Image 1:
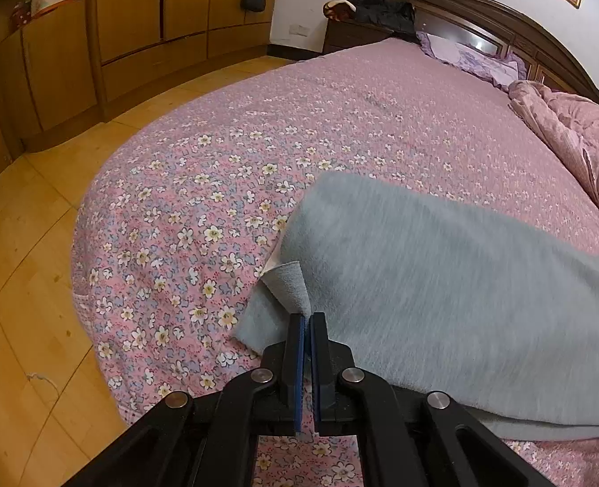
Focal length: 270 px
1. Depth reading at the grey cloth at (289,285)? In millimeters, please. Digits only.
123
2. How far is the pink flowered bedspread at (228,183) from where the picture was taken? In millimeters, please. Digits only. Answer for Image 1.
182
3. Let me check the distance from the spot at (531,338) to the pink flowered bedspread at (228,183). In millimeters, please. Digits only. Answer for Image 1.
221
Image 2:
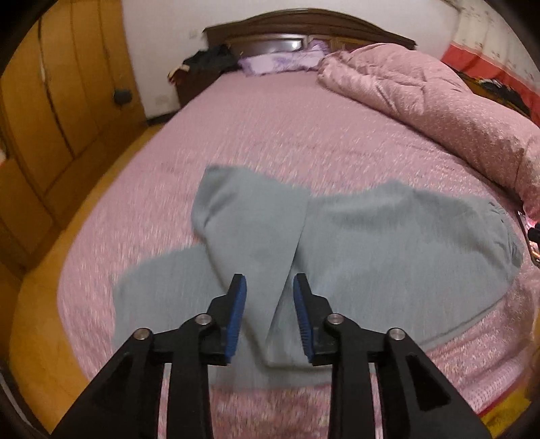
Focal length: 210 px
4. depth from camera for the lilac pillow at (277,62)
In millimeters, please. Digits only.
1268
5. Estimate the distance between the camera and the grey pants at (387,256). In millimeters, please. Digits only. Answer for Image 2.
205
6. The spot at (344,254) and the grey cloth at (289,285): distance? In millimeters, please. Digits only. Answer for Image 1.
34
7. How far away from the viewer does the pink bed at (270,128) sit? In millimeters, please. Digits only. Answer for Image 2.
456
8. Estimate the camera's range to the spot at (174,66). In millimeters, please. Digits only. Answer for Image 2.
1482
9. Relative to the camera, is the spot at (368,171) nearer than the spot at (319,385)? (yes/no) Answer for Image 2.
no
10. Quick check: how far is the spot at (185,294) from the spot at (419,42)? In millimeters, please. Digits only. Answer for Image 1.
1928
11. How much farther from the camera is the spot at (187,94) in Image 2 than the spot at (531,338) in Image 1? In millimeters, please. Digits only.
1313
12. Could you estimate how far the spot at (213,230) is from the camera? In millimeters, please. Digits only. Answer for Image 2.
227
